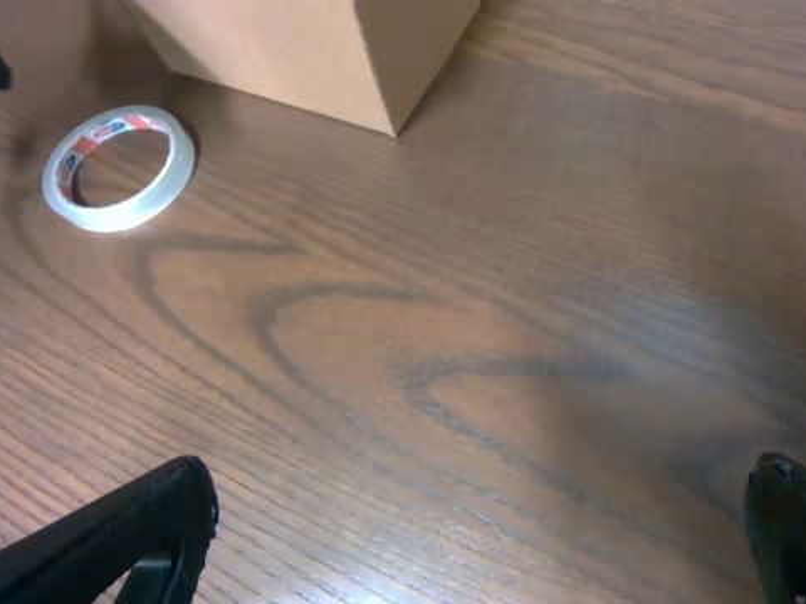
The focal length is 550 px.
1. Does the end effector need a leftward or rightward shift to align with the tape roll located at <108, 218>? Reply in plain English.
Looks like left.
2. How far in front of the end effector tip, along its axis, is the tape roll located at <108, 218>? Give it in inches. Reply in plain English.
Estimated 9.8 in.
